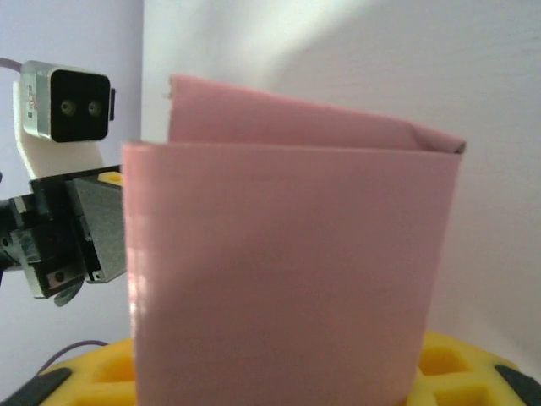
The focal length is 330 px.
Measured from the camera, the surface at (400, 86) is 12.1 centimetres away.
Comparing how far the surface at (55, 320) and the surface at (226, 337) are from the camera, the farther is the surface at (55, 320).
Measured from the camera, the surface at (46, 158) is 20.4 centimetres away.
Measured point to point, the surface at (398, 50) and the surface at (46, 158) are 20.7 centimetres apart.
